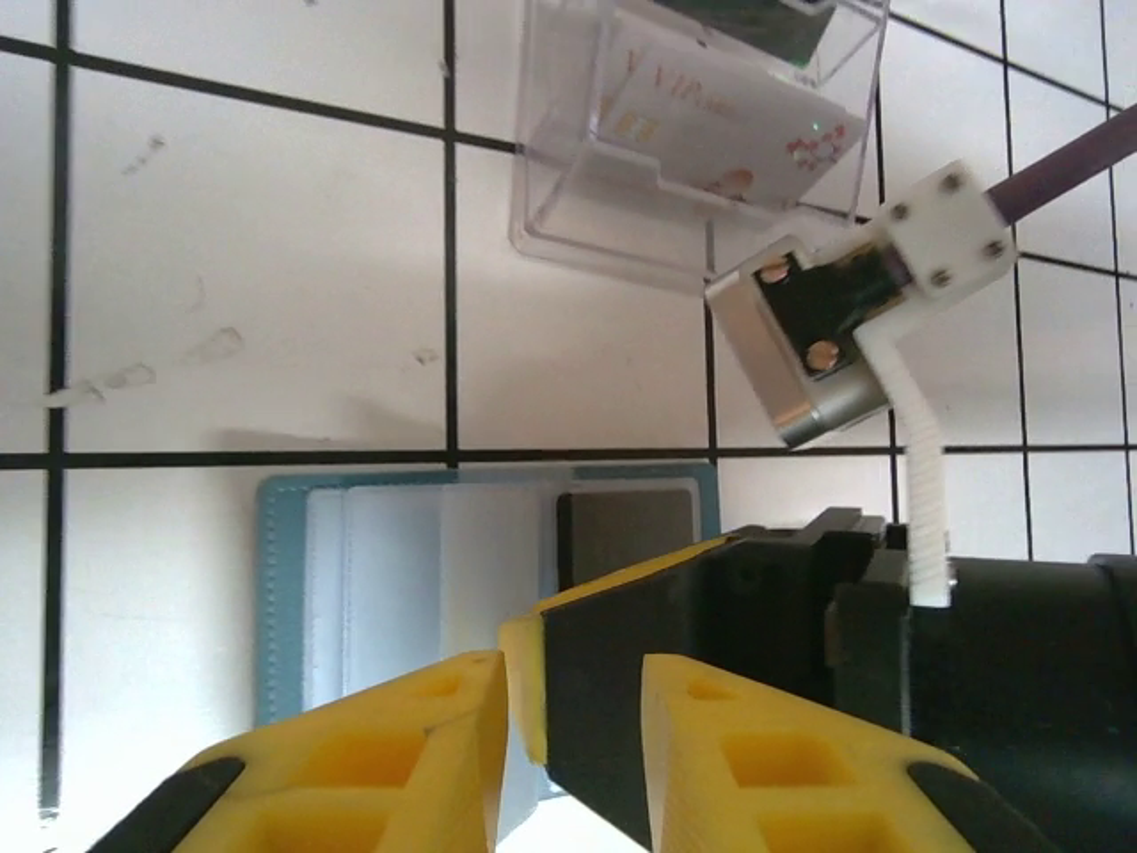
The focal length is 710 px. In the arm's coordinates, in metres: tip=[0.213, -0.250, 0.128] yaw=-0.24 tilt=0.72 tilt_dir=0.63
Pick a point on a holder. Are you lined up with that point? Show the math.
Holder: at (285, 569)
Going straight down, the gripper lands at: (363, 578)
Gap right in the picture ≈ -0.021 m
Gap up in the picture ≈ 0.004 m
Picture right, in the arm's axes = (cos(yaw), sin(yaw)) = (cos(-0.24), sin(-0.24)) = (0.971, -0.238)
Picture up, in the arm's axes = (-sin(yaw), cos(yaw)) = (0.238, 0.971)
Move = gap right × picture right + gap up × picture up = -0.021 × (0.971, -0.238) + 0.004 × (0.238, 0.971) = (-0.019, 0.009) m
New position = tip + move = (0.213, -0.250) + (-0.019, 0.009) = (0.194, -0.241) m
Distance to move = √((-0.019)² + 0.009²) = 0.021 m
Lined up (within 0.02 m)? 0.021 ≥ 0.02, so no
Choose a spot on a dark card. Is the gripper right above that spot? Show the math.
Dark card: at (622, 530)
Going straight down, the gripper lands at: (363, 578)
Gap right in the picture ≈ 0.085 m
Gap up in the picture ≈ 0.011 m
Picture right, in the arm's axes = (cos(yaw), sin(yaw)) = (cos(-0.24), sin(-0.24)) = (0.971, -0.238)
Picture up, in the arm's axes = (-sin(yaw), cos(yaw)) = (0.238, 0.971)
Move = gap right × picture right + gap up × picture up = 0.085 × (0.971, -0.238) + 0.011 × (0.238, 0.971) = (0.085, -0.010) m
New position = tip + move = (0.213, -0.250) + (0.085, -0.010) = (0.298, -0.260) m
Distance to move = √(0.085² + (-0.010)²) = 0.086 m
Lined up (within 0.02 m)? 0.086 ≥ 0.02, so no
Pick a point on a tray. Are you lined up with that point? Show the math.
Tray: at (587, 198)
Going straight down, the gripper lands at: (363, 578)
Gap right in the picture ≈ 0.073 m
Gap up in the picture ≈ 0.124 m
Picture right, in the arm's axes = (cos(yaw), sin(yaw)) = (cos(-0.24), sin(-0.24)) = (0.971, -0.238)
Picture up, in the arm's axes = (-sin(yaw), cos(yaw)) = (0.238, 0.971)
Move = gap right × picture right + gap up × picture up = 0.073 × (0.971, -0.238) + 0.124 × (0.238, 0.971) = (0.100, 0.103) m
New position = tip + move = (0.213, -0.250) + (0.100, 0.103) = (0.313, -0.147) m
Distance to move = √(0.100² + 0.103²) = 0.144 m
Lined up (within 0.02 m)? 0.144 ≥ 0.02, so no
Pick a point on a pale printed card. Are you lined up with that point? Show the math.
Pale printed card: at (711, 134)
Going straight down, the gripper lands at: (363, 578)
Gap right in the picture ≈ 0.097 m
Gap up in the picture ≈ 0.137 m
Picture right, in the arm's axes = (cos(yaw), sin(yaw)) = (cos(-0.24), sin(-0.24)) = (0.971, -0.238)
Picture up, in the arm's axes = (-sin(yaw), cos(yaw)) = (0.238, 0.971)
Move = gap right × picture right + gap up × picture up = 0.097 × (0.971, -0.238) + 0.137 × (0.238, 0.971) = (0.127, 0.110) m
New position = tip + move = (0.213, -0.250) + (0.127, 0.110) = (0.340, -0.140) m
Distance to move = √(0.127² + 0.110²) = 0.168 m
Lined up (within 0.02 m)? 0.168 ≥ 0.02, so no
